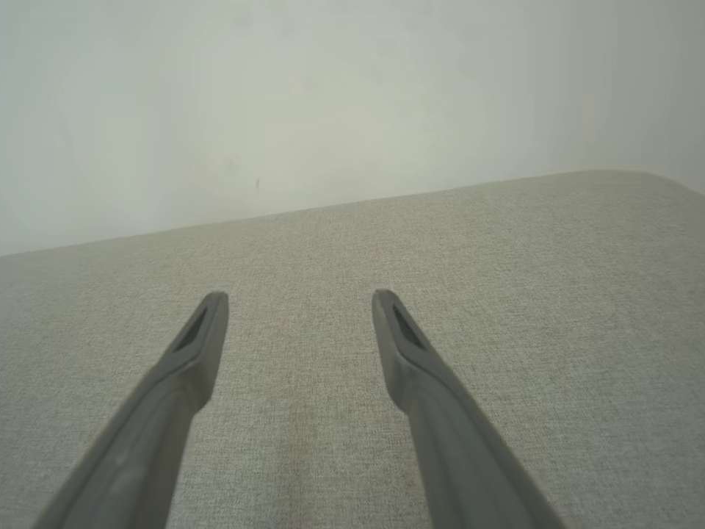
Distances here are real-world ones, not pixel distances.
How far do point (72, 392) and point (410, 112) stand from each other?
0.53 m

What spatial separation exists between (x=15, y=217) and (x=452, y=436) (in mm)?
828

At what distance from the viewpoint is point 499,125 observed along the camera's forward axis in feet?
1.84

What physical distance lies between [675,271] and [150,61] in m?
0.63

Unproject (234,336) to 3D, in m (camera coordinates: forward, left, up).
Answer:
(0.244, 0.083, -0.051)

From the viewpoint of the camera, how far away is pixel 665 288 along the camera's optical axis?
248mm

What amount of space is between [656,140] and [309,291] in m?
0.60

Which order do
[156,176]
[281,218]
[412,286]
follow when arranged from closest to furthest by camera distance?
[412,286] < [281,218] < [156,176]

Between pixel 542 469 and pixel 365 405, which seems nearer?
pixel 542 469

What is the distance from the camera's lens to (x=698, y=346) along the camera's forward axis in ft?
0.68

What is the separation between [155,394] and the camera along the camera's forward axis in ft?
0.24

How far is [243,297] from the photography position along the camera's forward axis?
0.28m

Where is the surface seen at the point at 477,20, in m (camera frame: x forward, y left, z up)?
(0.498, -0.160, 0.314)

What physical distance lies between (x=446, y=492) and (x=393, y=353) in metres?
0.03

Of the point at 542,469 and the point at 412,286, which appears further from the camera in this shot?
the point at 412,286

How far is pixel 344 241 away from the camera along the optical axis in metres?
0.35

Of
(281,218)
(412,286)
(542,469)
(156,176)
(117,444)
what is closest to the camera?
(117,444)

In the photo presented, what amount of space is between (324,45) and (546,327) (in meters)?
0.46

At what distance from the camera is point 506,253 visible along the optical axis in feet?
0.97

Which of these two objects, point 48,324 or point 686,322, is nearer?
point 686,322

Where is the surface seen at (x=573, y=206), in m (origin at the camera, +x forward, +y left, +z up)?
(0.363, -0.207, 0.054)

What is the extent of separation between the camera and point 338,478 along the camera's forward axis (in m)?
0.16

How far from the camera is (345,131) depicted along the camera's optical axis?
0.56 metres
